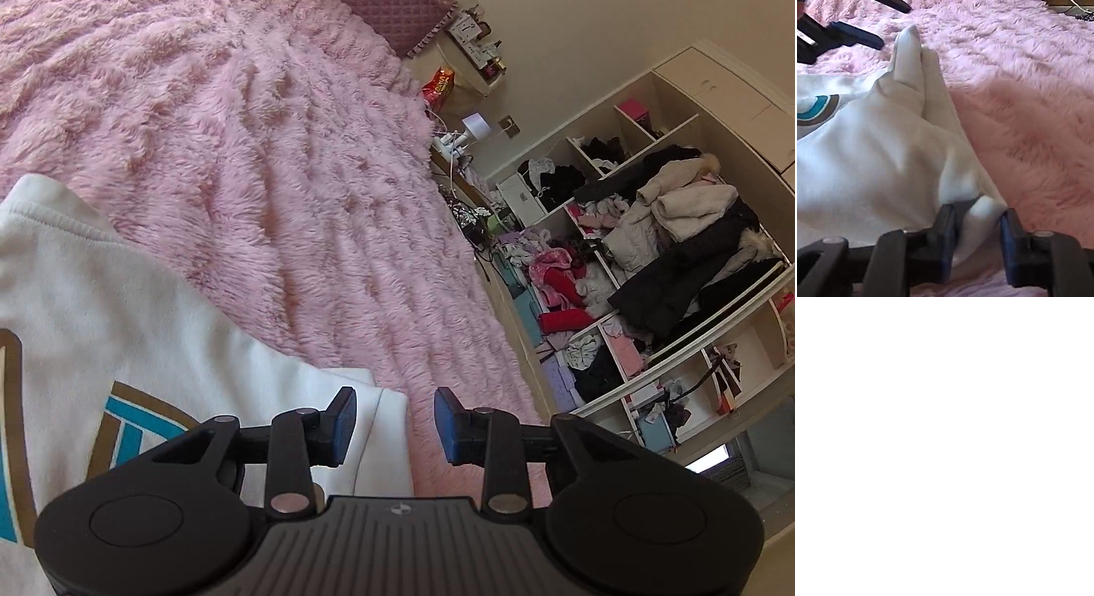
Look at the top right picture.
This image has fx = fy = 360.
which is nearer, pixel (986,55) or the white sweatshirt near (817,167) white sweatshirt near (817,167)
Give the depth of pixel (998,27) relative to the camera. (Unit: centimeters) 71.5
Give me the depth of pixel (1078,270). (Unit: centimeters) 7.3
Depth estimate for pixel (1022,6), please. (Unit: centimeters) 102.3
